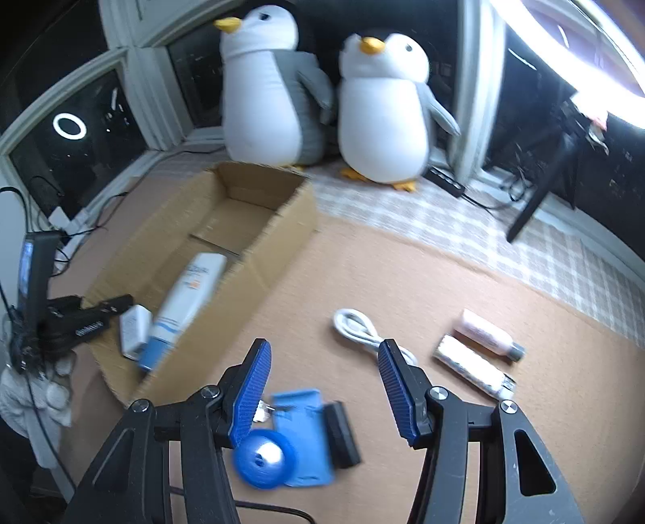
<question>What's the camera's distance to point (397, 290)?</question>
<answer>22.3 centimetres.</answer>
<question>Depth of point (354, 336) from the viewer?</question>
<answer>19.0 centimetres.</answer>
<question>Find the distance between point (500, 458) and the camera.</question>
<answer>4.4 centimetres.</answer>
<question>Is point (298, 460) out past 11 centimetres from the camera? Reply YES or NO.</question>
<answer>YES.</answer>
